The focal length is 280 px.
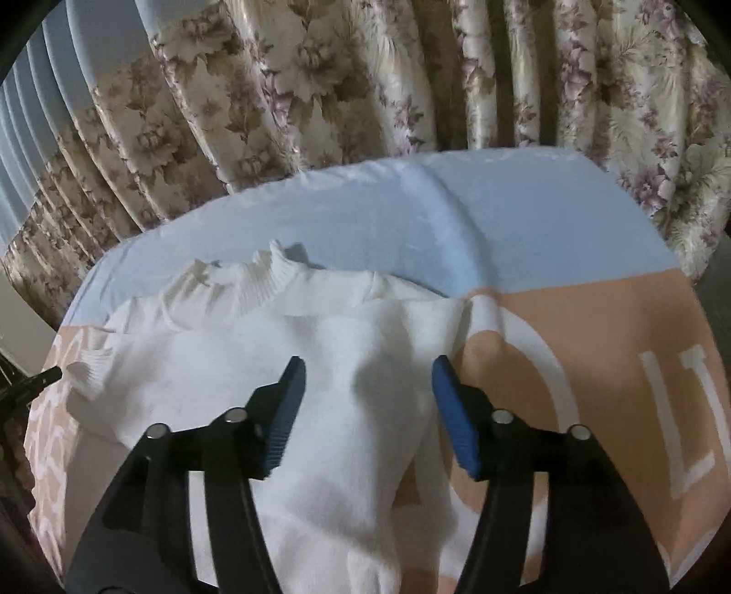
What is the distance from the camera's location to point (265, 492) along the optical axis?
0.120 m

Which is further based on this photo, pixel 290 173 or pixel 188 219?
pixel 290 173

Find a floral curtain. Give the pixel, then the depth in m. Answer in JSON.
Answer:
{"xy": [366, 82], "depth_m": 0.431}

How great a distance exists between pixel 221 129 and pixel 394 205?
0.492m

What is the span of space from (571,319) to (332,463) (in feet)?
0.548

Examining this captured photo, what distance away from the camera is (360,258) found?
23.1 centimetres

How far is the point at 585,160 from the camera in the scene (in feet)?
0.855

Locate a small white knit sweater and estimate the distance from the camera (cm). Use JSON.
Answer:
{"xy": [283, 347], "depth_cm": 17.1}

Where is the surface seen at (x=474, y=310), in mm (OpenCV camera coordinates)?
(68, 12, 168)

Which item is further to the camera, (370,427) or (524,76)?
(524,76)

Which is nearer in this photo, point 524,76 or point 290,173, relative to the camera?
point 524,76

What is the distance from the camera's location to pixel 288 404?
0.090 m

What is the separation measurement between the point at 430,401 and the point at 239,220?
318 millimetres

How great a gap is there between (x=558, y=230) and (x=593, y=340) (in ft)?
0.347

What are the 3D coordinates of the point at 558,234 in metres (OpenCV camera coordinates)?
(0.163, -0.049, 0.195)

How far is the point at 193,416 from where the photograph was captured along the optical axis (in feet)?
0.511

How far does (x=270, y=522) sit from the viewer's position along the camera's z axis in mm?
107

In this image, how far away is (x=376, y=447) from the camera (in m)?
0.116

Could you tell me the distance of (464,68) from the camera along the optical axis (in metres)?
0.337
